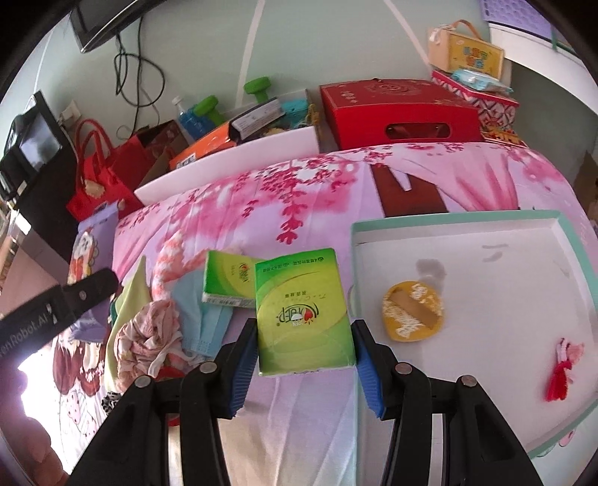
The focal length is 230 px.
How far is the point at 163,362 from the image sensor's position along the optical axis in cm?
16.8

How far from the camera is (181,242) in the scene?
8.34 inches

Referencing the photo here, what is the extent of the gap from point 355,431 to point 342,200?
0.24m

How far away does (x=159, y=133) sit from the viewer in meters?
0.47

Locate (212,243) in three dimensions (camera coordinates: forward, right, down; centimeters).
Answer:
(27.8, -11.5, -2.6)

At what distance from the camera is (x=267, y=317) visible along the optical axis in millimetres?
111

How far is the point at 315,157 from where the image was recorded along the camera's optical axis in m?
0.34

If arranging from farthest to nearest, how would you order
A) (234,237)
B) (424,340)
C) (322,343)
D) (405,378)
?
(234,237)
(424,340)
(322,343)
(405,378)

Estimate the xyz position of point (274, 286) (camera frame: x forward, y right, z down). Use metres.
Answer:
(0.119, -0.015, 0.012)

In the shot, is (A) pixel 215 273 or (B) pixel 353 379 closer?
(B) pixel 353 379

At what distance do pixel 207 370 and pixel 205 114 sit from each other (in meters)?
0.65

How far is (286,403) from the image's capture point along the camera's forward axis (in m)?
0.16

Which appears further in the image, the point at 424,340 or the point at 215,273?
the point at 215,273

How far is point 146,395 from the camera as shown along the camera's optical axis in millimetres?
56

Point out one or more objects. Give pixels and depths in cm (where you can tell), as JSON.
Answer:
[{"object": "green tissue pack", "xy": [305, 314], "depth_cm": 10.9}, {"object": "white tray", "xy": [561, 221]}, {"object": "yellow disc", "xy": [413, 312], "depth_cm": 15.8}, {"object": "red tassel", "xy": [561, 368]}]

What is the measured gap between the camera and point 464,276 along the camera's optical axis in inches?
6.96

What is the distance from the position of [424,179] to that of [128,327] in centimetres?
37.4

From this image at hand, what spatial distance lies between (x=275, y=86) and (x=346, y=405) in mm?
698
